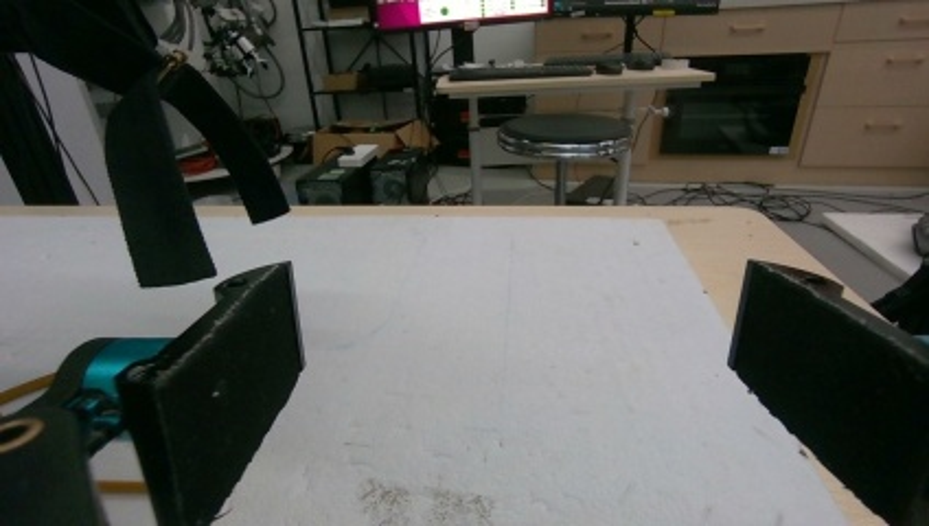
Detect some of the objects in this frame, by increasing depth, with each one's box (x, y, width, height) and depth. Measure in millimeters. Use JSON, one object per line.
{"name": "round black stool", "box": [497, 114, 134, 90], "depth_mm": 1065}
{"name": "small white desk", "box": [436, 68, 278, 136], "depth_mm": 1362}
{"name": "black computer mouse", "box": [594, 61, 30, 14], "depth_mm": 1461}
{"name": "black keyboard", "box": [449, 66, 145, 15], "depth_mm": 1483}
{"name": "black keyboard", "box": [543, 50, 125, 16], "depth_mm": 1581}
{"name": "wooden drawer cabinet", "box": [662, 4, 179, 53], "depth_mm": 2141}
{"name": "wooden drawer cabinet", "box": [819, 39, 110, 68], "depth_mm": 2162}
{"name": "wooden drawer cabinet", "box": [804, 107, 125, 62], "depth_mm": 2302}
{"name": "wooden drawer cabinet", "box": [535, 18, 129, 41], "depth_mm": 2342}
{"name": "black oven", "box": [660, 55, 151, 101], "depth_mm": 2347}
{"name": "cardboard box", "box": [313, 121, 125, 43], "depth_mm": 2587}
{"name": "cardboard box", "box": [322, 72, 42, 20], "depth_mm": 3038}
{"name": "black metal shelf", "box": [291, 0, 134, 127], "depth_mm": 3234}

